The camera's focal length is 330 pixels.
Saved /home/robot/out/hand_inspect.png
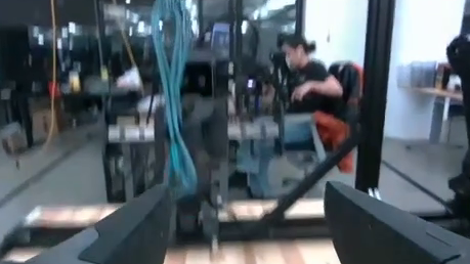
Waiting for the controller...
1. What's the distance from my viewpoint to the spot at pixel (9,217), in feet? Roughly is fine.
Approximately 8 feet.
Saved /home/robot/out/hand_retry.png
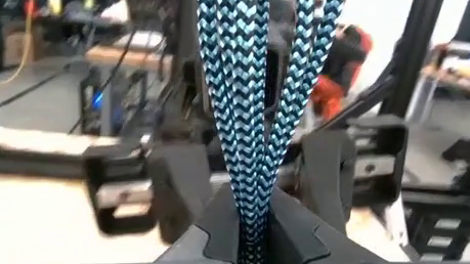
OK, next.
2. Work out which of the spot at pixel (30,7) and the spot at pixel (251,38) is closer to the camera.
The spot at pixel (251,38).
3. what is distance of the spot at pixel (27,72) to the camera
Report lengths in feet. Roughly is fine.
Approximately 13 feet.
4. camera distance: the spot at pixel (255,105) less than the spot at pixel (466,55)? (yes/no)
Yes.
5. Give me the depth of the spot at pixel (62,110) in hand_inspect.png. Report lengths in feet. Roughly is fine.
Approximately 14 feet.
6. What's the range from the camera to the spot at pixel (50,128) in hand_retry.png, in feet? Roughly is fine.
Approximately 9 feet.
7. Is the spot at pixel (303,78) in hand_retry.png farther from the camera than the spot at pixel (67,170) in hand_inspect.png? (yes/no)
No.
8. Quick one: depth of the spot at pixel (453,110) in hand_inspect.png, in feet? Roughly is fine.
Approximately 13 feet.
